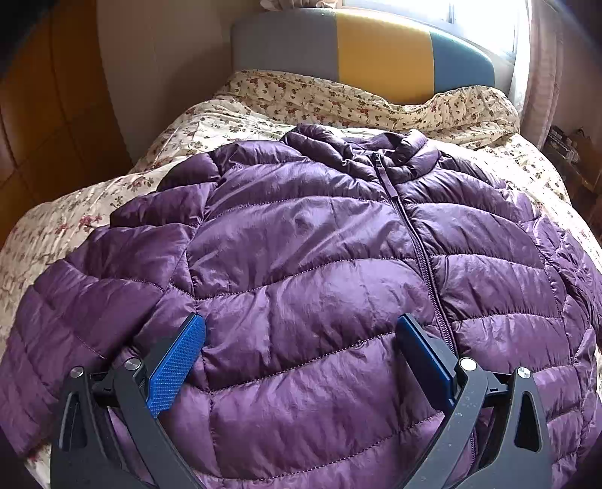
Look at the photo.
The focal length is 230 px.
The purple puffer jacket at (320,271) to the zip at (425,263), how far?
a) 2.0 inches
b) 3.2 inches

b

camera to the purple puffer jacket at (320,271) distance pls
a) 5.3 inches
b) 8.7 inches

a

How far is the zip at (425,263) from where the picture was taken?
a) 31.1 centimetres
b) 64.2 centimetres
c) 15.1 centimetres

c

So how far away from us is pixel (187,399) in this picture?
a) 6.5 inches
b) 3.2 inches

b

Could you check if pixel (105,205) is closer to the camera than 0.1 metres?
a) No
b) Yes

a

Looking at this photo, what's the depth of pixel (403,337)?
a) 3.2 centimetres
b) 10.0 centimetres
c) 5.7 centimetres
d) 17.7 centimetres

b

